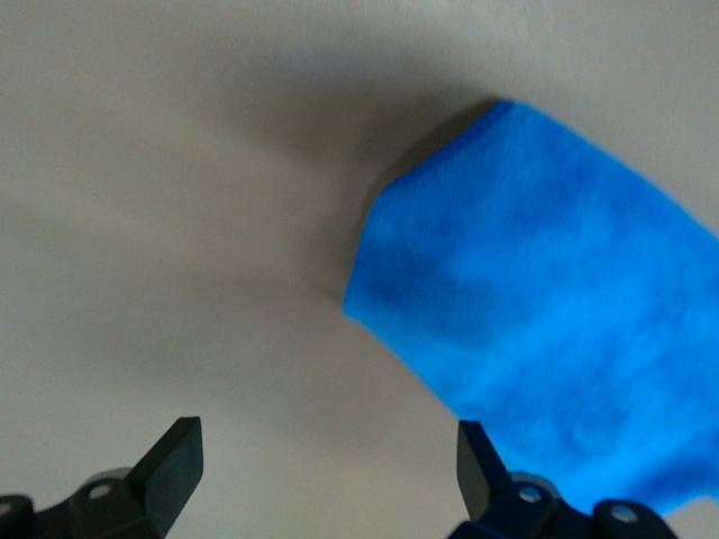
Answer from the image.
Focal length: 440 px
How far would the fingers have to move in a straight line to touch the blue towel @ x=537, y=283, in centimeters? Roughly is fine. -> 11 cm
